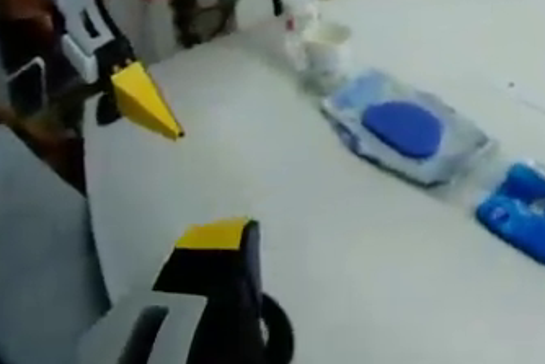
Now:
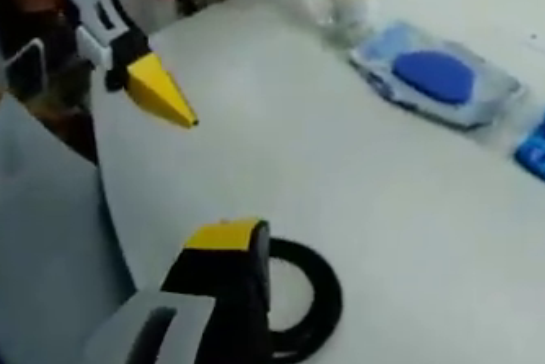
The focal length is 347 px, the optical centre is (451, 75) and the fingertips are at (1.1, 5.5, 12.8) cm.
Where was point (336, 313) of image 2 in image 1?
[288, 356]
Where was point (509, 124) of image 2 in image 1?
[473, 181]
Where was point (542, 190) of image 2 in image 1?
[502, 249]
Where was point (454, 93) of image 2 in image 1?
[419, 147]
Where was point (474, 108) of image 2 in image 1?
[437, 164]
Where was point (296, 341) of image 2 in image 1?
out of view
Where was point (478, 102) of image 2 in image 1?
[443, 156]
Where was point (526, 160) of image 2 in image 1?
[486, 219]
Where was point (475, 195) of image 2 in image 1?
[430, 253]
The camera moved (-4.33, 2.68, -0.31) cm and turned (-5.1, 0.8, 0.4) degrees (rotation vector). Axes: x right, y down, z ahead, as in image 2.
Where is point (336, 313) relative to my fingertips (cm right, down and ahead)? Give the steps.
Same point in image 1: (288, 356)
Lens distortion: too large to triangulate
Depth ≈ 19.3 cm
Right of the camera ≈ -8.1 cm
Down from the camera ≈ 16.9 cm
From the fingertips = (right, down, depth) − fingertips = (-8.1, 16.9, 19.3) − (1.1, 5.5, 12.8) = (-9.2, 11.4, 6.5) cm
Would closing now pinch that exact spot? no
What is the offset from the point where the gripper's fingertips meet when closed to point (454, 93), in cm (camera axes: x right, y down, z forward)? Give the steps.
Same point in image 1: (419, 147)
Lens distortion: small
Corrected for the turn = (419, 147) rotated by (5.1, -0.8, -0.4) degrees = (415, 116)
Disparity in x = 415 − 454 = -39 px
Pixels from centre = 415 − 451 = -36 px
Depth = (focal length × move right − pixels from centre × move ahead) ÷ disparity = (347 × (-4.33) − (-36) × (-0.31)) ÷ (-39) = (-1502.51 − 11.16) ÷ (-39) = -1513.67 ÷ (-39) = 38.8 cm
Right of the camera = (x − centre x) × depth ÷ focal length = (454 − 451) × 38.8 ÷ 347 = 0.3 cm
Down from the camera = (y − centre y) × depth ÷ focal length = (93 − 75) × 38.8 ÷ 347 = 2.0 cm
From the fingertips = (right, down, depth) − fingertips = (0.3, 2.0, 38.8) − (1.1, 5.5, 12.8) = (-0.8, -3.5, 26.0) cm
Would closing now pinch that exact spot? no
